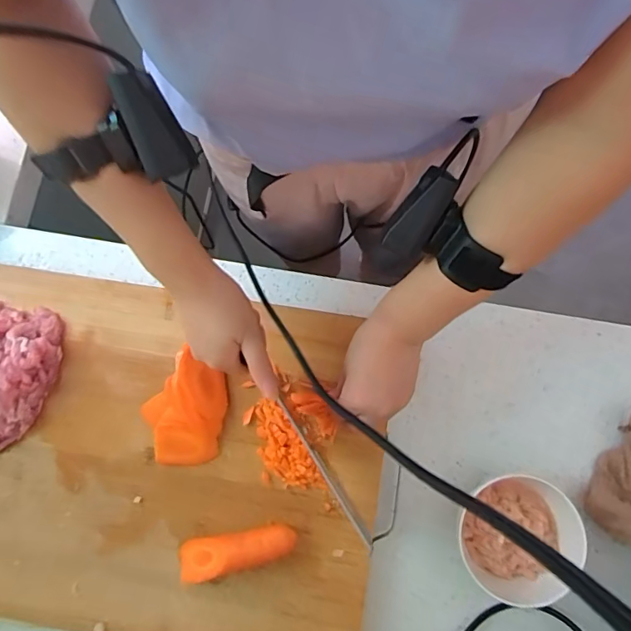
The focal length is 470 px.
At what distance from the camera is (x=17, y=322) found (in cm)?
53.0

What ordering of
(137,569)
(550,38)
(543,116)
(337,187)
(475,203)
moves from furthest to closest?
1. (137,569)
2. (337,187)
3. (475,203)
4. (543,116)
5. (550,38)

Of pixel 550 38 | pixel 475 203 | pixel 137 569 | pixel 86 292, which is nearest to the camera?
pixel 550 38

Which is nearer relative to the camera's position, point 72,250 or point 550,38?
point 550,38

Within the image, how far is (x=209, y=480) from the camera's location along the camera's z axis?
496 mm

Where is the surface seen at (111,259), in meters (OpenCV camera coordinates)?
(-0.247, -0.068, 0.571)

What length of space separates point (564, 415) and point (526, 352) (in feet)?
0.26

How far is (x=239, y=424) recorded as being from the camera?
501 millimetres

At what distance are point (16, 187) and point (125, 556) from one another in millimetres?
465

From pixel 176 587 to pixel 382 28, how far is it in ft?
1.70

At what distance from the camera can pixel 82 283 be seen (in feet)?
1.79

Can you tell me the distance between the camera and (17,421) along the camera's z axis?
505 mm

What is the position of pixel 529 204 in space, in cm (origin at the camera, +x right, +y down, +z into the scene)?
(13.7, -7.2, 29.7)

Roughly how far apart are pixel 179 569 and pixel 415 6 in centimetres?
52.0

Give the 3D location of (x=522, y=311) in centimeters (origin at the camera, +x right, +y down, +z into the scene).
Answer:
(23.8, -0.5, 53.5)

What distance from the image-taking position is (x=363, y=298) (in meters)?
0.54

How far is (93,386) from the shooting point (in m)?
0.52

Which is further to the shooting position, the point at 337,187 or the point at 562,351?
the point at 562,351

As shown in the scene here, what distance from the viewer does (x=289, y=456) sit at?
0.48m

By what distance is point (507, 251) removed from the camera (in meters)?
0.32

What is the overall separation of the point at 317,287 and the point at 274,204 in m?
0.11

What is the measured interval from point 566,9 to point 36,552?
2.040 feet

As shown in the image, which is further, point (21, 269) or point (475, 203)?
point (21, 269)
